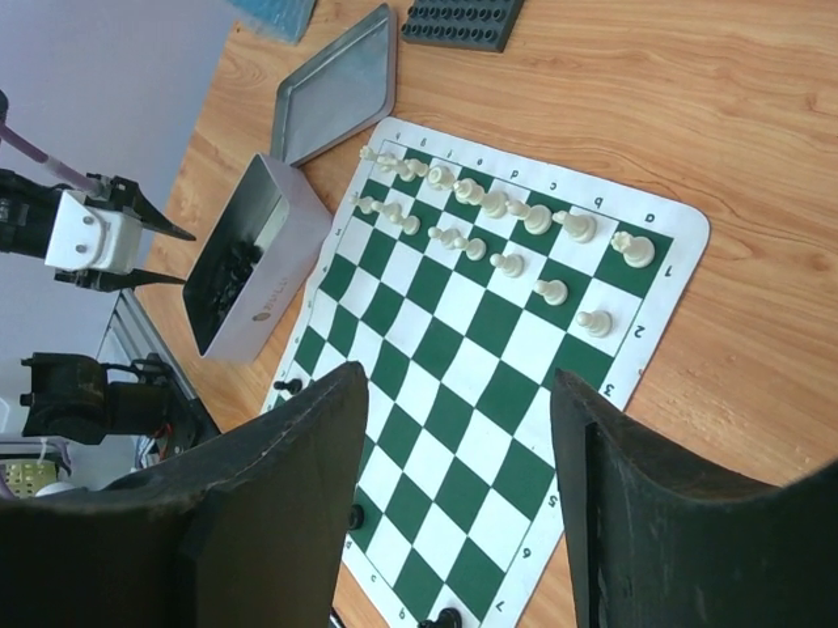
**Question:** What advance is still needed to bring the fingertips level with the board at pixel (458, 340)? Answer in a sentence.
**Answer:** Ignoring sideways offset, the board at pixel (458, 340) is ahead of the fingertips along the gripper's axis by 158 mm.

